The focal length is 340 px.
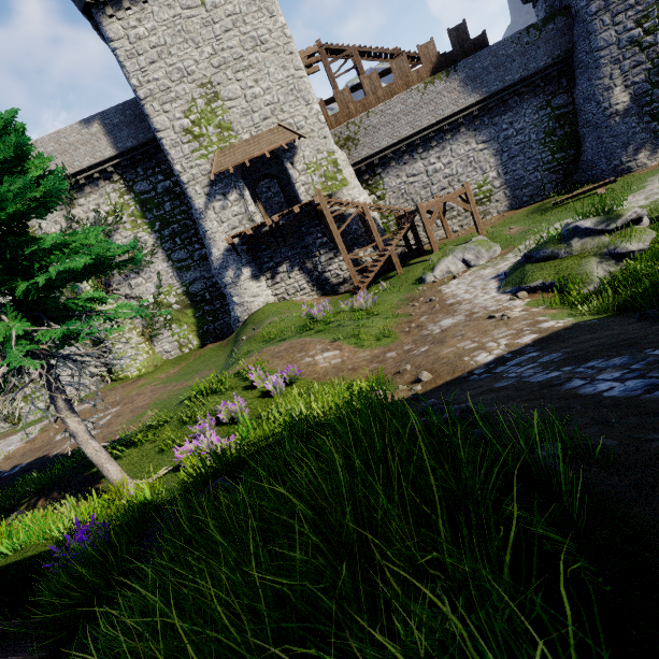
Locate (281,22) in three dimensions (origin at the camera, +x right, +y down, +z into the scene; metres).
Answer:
(-2.84, -18.07, 20.45)

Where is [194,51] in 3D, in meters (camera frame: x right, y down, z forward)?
(-7.83, -16.09, 20.09)

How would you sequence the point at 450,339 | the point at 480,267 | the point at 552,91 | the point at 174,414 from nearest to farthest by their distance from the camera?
the point at 450,339 → the point at 174,414 → the point at 480,267 → the point at 552,91

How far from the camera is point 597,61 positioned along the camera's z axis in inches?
788

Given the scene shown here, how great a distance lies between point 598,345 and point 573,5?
27.0 m

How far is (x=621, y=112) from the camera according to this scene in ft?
66.5

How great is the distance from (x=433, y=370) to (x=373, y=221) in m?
16.1

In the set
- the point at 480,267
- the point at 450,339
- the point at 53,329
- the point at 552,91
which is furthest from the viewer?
the point at 552,91

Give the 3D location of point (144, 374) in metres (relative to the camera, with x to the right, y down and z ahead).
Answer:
(-12.93, 3.17, 24.05)

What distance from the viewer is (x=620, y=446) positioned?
1941 mm

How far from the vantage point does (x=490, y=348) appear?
706cm

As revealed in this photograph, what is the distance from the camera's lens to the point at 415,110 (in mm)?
23113

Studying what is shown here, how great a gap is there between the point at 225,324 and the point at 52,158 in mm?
19183

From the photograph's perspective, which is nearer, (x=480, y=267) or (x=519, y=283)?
(x=519, y=283)

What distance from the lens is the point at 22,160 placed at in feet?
20.5

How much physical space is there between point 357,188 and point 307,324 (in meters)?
12.7

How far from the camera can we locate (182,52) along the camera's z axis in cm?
2003

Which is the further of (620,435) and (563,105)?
(563,105)

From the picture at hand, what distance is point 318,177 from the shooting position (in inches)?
879

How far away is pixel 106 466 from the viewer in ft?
22.8

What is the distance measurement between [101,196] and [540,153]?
2994 cm

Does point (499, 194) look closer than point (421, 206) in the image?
No

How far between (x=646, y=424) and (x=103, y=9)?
94.4 ft
